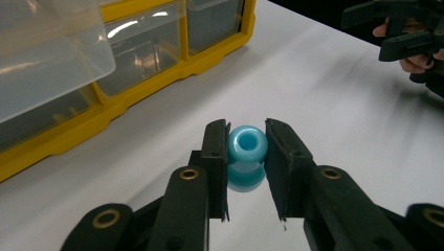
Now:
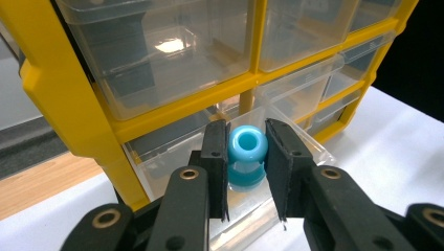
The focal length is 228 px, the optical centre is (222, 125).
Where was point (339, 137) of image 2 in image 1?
[243, 52]
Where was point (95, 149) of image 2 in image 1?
out of view
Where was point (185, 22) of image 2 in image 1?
out of view
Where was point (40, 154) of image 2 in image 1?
out of view
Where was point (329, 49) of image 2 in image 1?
out of view
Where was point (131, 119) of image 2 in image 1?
out of view
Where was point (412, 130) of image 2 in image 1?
[319, 41]
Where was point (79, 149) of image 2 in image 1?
out of view
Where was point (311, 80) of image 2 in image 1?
out of view
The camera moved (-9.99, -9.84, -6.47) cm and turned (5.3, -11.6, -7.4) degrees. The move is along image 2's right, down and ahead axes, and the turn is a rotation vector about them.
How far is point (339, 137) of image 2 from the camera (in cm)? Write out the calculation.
Match in image 1: (243, 52)
Lens distortion: small
Corrected for the turn = (243, 52) rotated by (-5.3, 11.6, 7.4) degrees = (298, 78)
Shift in y = 78 − 137 = -59 px
Pixels from centre = 78 − 125 = -47 px
Depth = (focal length × move down − pixels from centre × move ahead) ÷ shift = (228 × (-9.84) − (-47) × (-6.47)) ÷ (-59) = (-2243.52 − 304.09) ÷ (-59) = -2547.61 ÷ (-59) = 43.2 cm
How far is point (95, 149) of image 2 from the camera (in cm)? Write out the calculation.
Match in image 1: out of view, so can't triangulate
Estimated depth ≈ 13.5 cm
